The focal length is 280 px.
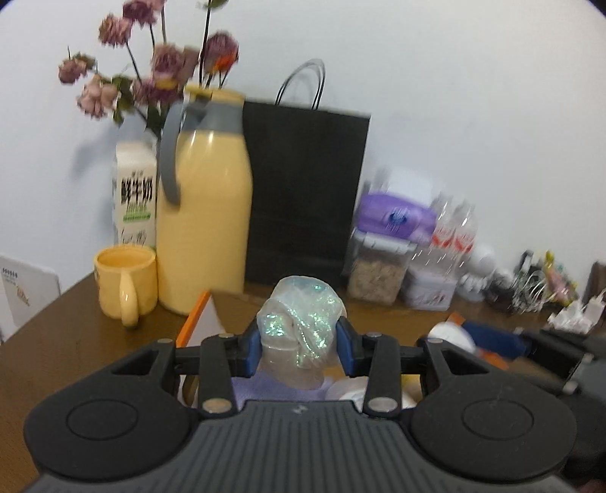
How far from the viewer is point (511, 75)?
1.537ft

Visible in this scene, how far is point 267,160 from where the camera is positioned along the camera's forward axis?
465 mm

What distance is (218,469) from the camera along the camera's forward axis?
0.039m

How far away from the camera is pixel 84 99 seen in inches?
11.27

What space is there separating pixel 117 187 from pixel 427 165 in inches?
23.97

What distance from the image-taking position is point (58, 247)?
612 millimetres

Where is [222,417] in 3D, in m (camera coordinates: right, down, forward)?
(-0.018, 0.038, 0.056)

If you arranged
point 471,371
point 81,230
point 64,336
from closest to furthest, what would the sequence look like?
point 471,371
point 64,336
point 81,230

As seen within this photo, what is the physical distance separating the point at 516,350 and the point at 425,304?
1.299 ft

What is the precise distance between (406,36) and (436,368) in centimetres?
67.4

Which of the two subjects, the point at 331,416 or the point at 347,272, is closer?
the point at 331,416

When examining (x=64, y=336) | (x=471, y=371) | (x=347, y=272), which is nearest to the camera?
(x=471, y=371)

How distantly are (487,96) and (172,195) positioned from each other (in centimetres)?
70.8

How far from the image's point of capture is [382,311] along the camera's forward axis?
0.342m

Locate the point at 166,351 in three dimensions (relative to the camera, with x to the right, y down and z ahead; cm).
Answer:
(-4.6, 3.3, 8.5)

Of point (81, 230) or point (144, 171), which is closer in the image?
point (144, 171)

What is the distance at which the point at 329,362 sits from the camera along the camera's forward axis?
0.127 m

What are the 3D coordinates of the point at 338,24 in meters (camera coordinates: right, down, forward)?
(0.081, -0.491, 0.458)

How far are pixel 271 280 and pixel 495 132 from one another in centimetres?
63.2

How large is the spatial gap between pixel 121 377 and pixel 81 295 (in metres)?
0.417

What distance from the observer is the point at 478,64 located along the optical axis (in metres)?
0.470

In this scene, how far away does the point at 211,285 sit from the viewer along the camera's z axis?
376 mm

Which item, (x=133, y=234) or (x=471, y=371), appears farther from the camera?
(x=133, y=234)
